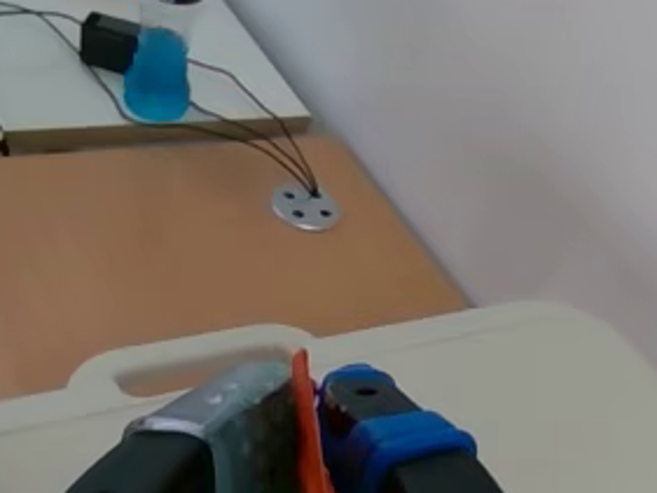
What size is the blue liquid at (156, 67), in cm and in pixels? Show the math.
Actual size ≈ 9.1 cm
Endpoints: (156, 29), (156, 120)
Size in the image = 120 - 29 = 91 px
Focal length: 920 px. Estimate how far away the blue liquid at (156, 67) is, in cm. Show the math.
Depth = focal length · actual size / size in the image = 920 · 9.1 / 91 = 92.0 cm
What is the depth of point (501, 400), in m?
0.52
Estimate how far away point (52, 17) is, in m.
1.03
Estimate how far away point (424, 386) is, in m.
0.50
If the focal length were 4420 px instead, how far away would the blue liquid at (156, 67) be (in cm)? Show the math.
Depth = focal length · actual size / size in the image = 4420 · 9.1 / 91 = 442.0 cm
